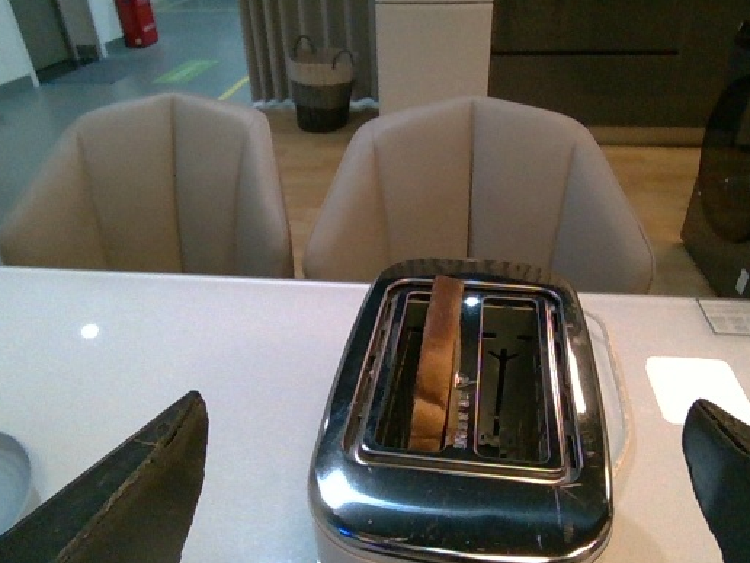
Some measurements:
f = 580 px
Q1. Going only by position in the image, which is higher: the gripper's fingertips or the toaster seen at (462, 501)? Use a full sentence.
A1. The gripper's fingertips are higher in the image.

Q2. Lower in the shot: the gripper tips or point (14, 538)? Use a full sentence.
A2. Point (14, 538) is lower in the shot.

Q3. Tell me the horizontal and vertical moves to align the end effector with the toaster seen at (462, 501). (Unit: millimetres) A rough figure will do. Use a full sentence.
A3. Aligning the claw with the toaster seen at (462, 501) in the gripper's own frame takes 22 mm to the right and 150 mm down.

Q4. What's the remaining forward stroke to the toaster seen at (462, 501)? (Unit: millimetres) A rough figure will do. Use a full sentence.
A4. Along where the gripper points, the separation between its tips and the toaster seen at (462, 501) is 106 mm.

